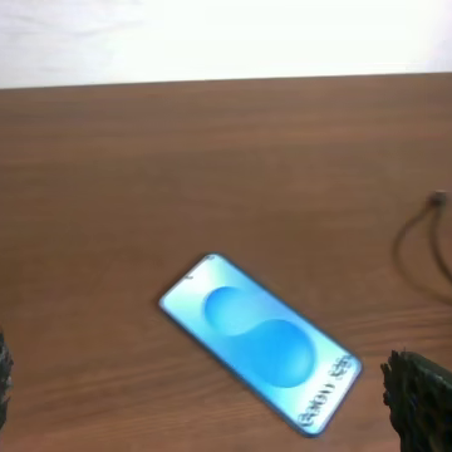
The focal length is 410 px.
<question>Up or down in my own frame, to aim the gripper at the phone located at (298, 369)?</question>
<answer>Down</answer>
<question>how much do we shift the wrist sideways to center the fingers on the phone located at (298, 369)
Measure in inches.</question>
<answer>Right by 2.8 inches</answer>
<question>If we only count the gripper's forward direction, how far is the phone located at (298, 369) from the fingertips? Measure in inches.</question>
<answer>6.4 inches</answer>
